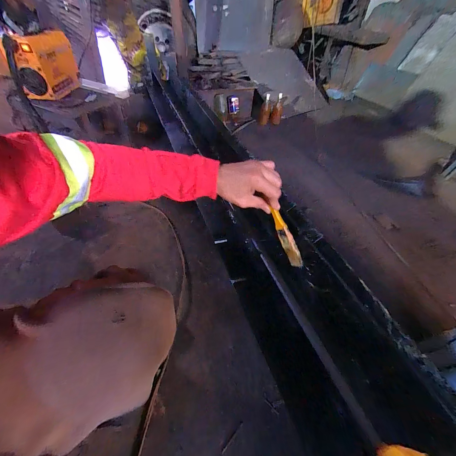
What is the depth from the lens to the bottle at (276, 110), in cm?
143.4
